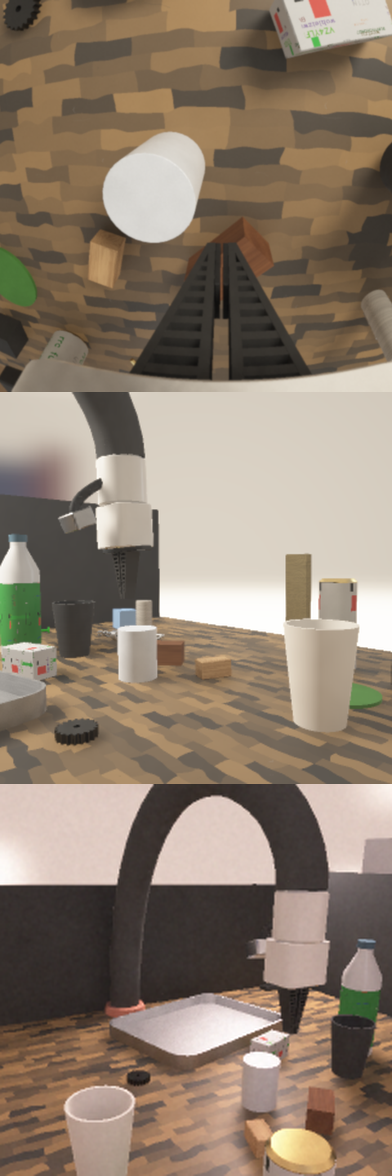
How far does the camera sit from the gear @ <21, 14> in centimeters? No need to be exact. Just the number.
17
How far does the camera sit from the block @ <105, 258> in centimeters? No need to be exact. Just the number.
22
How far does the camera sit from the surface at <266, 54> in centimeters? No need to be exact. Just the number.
17
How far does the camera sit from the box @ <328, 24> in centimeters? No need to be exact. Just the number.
13
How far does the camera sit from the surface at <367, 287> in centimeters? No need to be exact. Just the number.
24
